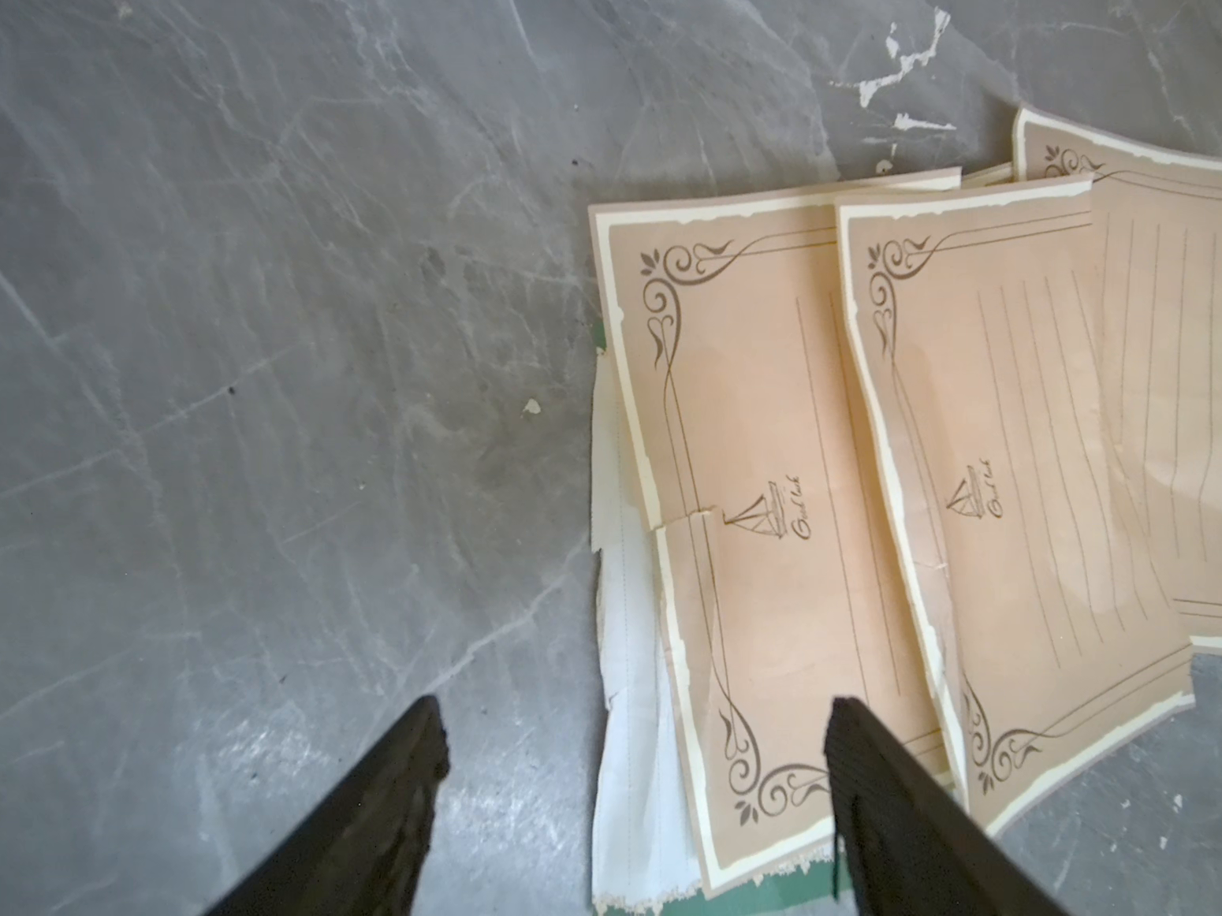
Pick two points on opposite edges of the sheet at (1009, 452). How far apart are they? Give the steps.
Real size ≈ 18.3 cm
Opposite edges: (953, 193), (1079, 770)
Apparent size = √((1079 - 953)² + (770 - 193)²) = 591 px
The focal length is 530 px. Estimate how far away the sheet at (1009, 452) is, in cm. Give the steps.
Depth = focal length × real size / apparent size = 530 × 18.3 / 591 = 16.4 cm
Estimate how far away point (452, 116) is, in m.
0.154
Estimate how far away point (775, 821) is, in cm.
15.4
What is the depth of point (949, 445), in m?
0.170
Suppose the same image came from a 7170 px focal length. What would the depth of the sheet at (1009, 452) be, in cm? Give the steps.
Depth = focal length × real size / apparent size = 7170 × 18.3 / 591 = 222.0 cm
